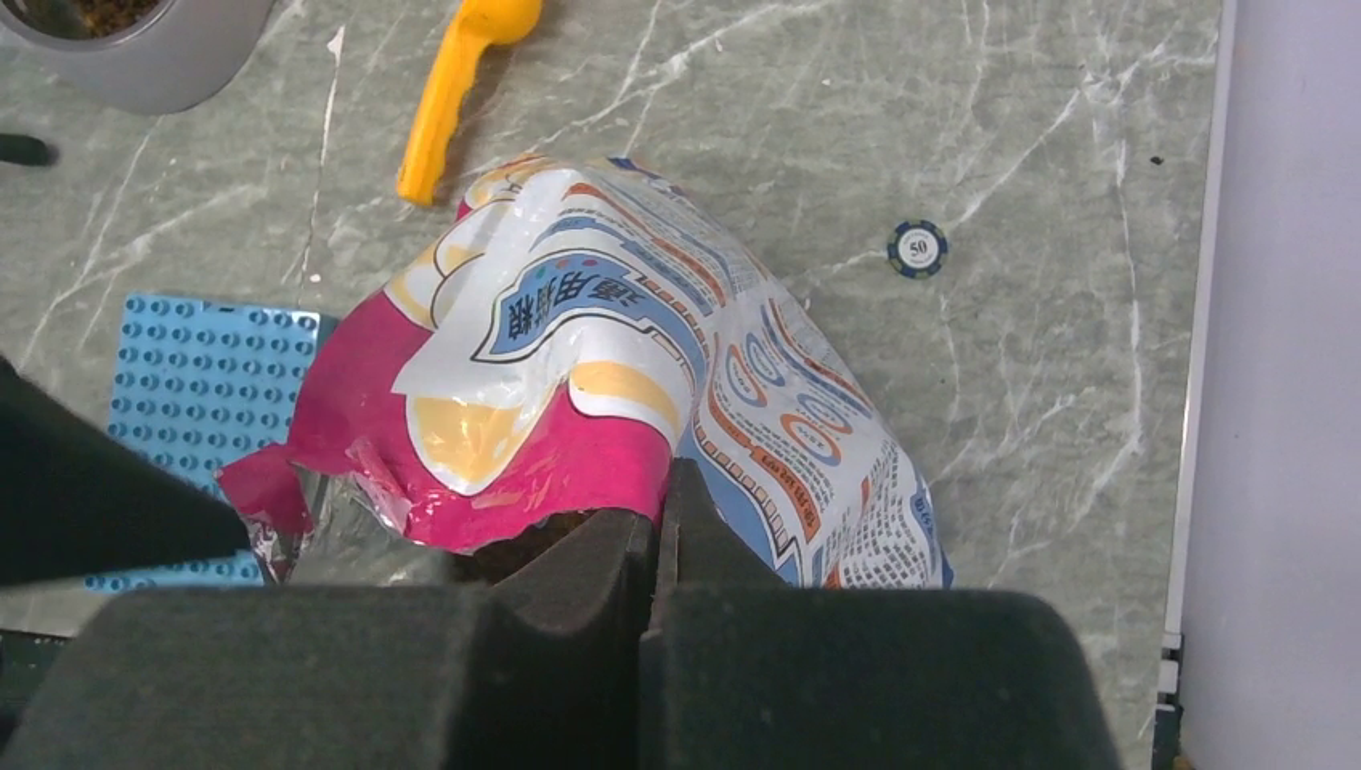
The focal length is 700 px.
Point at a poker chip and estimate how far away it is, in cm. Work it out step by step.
Location: (918, 247)
Edge pixels: (905, 275), (930, 223)
Size in the image = sqrt((930 - 905)**2 + (275 - 223)**2) = 58 px
Actual size ~ 3.9 cm
Depth = focal length * actual size / size in the image = 700 * 3.9 / 58 = 47.1 cm
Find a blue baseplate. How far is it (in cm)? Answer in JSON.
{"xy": [214, 356], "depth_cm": 44.3}
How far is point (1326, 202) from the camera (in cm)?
42.1
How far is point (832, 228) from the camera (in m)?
0.47
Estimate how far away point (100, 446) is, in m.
0.20
